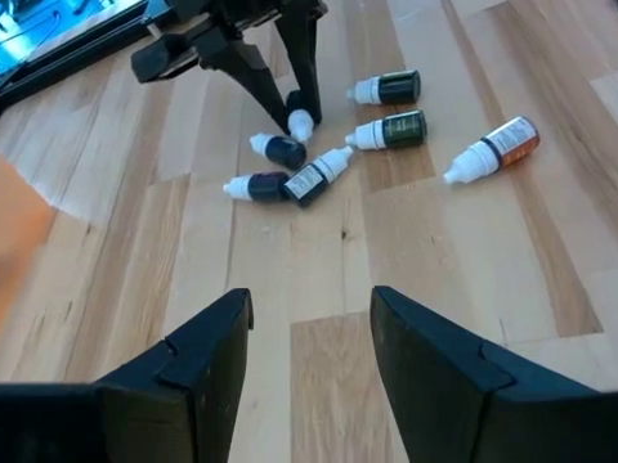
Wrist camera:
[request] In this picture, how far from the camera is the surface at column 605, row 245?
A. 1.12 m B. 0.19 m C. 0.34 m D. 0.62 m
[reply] B
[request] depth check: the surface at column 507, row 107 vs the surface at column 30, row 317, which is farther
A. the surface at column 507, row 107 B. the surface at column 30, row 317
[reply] B
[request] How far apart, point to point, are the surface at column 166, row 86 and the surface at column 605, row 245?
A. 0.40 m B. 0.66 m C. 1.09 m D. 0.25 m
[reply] A
